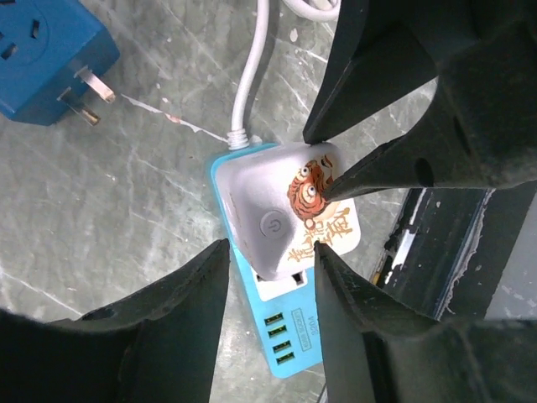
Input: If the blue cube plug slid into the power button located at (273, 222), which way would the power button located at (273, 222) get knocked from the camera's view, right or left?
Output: right
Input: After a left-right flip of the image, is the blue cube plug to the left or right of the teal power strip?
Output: right
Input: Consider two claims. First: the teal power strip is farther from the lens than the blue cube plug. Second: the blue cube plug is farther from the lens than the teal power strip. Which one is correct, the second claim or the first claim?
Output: the first claim
